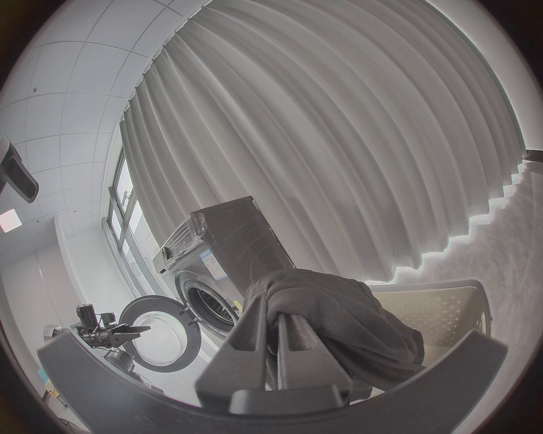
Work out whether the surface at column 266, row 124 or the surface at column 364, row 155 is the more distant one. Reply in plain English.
the surface at column 266, row 124
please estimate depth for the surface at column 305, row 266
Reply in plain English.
Maybe 79.9 cm.
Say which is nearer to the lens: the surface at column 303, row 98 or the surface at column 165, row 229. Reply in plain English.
Looks like the surface at column 303, row 98.
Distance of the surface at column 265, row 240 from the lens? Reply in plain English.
Somewhere near 69.5 cm.
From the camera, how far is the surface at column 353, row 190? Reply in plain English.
The surface at column 353, row 190 sits about 61.1 cm away.
